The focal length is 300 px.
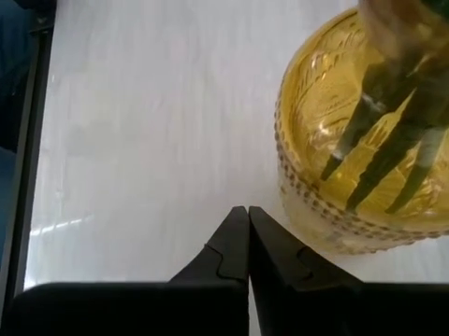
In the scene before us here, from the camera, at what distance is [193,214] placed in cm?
17.7

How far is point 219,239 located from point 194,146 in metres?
0.120

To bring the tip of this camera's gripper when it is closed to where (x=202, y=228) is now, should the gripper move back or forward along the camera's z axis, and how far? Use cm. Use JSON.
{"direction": "forward", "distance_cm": 6.4}

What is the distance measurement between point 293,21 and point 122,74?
0.420 feet

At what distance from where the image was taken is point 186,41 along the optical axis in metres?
0.222

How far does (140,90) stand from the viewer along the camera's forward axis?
8.45 inches

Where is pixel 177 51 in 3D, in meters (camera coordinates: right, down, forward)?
(-0.035, -0.085, 0.220)

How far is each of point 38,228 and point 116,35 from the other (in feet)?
0.507

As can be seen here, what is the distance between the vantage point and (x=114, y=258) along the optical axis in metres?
0.177

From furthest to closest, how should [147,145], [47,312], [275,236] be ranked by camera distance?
[147,145], [275,236], [47,312]

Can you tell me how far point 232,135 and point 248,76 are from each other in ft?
0.146

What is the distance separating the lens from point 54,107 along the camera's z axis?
0.223 m

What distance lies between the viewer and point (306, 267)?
0.208 ft

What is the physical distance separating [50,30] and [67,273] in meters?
0.197

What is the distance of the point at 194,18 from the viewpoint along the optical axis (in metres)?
0.228

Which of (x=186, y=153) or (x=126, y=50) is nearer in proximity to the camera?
(x=186, y=153)

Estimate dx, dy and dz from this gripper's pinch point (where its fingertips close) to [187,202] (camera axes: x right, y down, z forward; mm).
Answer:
(-31, 2, 71)

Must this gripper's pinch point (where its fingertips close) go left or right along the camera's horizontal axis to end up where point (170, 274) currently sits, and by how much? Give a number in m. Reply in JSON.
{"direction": "left", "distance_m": 0.039}

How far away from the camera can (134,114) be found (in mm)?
208

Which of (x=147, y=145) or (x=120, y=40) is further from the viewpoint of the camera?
(x=120, y=40)

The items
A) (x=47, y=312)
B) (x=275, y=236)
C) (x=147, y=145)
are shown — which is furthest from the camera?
(x=147, y=145)

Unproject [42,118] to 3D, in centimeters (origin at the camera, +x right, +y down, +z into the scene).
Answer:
(-13.6, -3.7, 22.1)

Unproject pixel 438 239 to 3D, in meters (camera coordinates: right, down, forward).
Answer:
(0.106, 0.036, 0.150)

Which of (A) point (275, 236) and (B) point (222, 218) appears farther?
(B) point (222, 218)

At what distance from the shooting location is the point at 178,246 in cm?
17.3

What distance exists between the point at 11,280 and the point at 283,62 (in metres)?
0.223

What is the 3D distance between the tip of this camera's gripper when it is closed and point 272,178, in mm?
70
